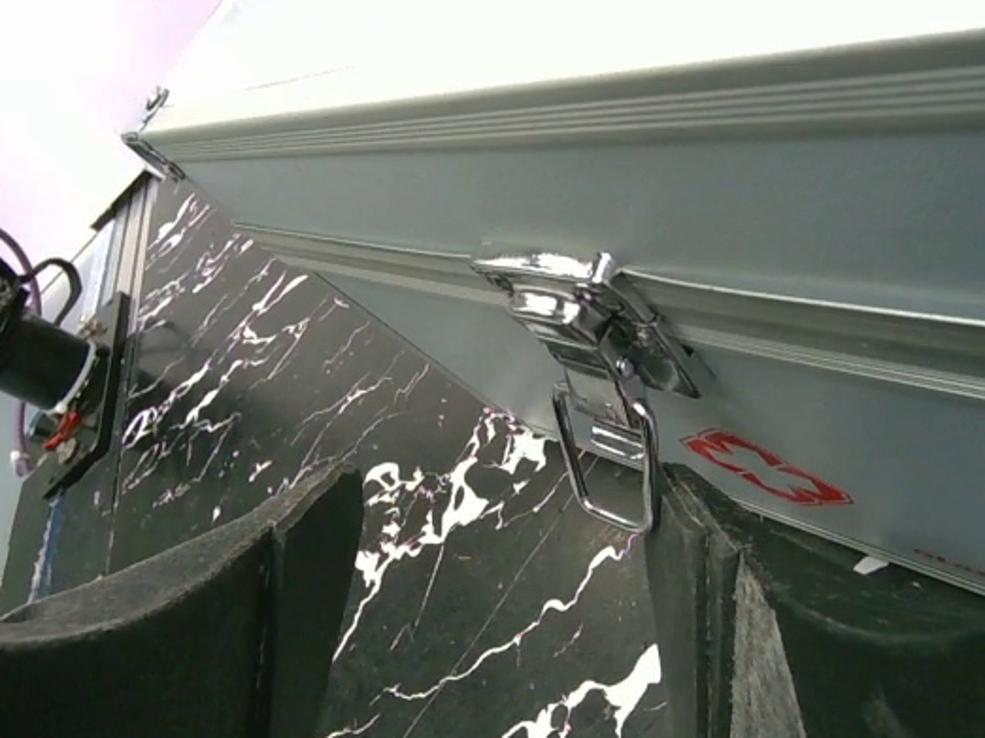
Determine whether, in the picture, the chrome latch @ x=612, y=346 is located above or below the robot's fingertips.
The chrome latch @ x=612, y=346 appears above the robot's fingertips in the picture.
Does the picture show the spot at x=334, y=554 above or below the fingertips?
In the picture, the spot at x=334, y=554 is below the fingertips.
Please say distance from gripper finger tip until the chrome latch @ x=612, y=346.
43 mm from the fingertips.
